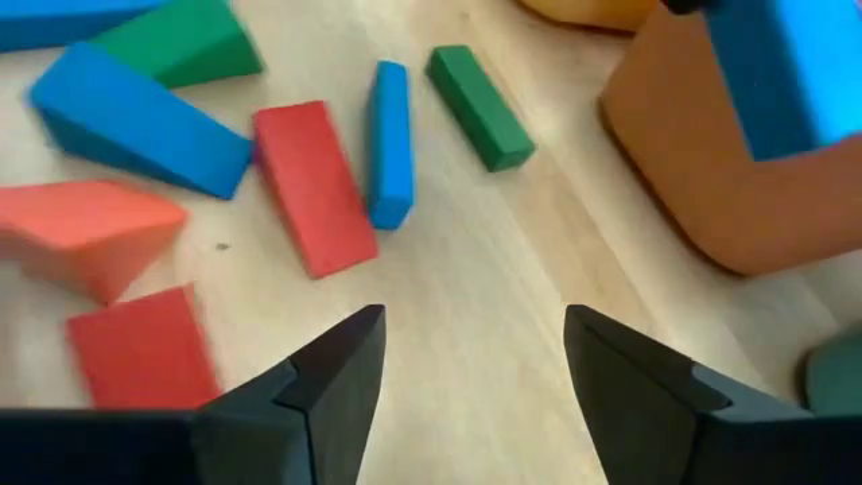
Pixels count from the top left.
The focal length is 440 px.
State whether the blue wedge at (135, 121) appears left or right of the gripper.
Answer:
That's left.
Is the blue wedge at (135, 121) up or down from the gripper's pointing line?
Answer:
In the gripper's frame, pointing straight at the blue wedge at (135, 121) requires the gripper to move up.
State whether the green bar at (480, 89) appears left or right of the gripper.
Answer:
That's right.
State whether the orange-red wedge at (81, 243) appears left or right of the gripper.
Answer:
That's left.
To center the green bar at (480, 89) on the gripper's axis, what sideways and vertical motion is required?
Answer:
Aligning the claw with the green bar at (480, 89) in the gripper frame takes 1.3 cm right and 5.0 cm up.
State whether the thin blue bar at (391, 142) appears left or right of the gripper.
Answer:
That's left.
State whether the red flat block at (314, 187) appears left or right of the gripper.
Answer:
That's left.
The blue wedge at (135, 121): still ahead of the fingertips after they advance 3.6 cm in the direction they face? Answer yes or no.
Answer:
yes
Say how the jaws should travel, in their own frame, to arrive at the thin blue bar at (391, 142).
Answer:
The gripper should go 2.8 cm left, 3.2 cm up and 8.4 cm forward.
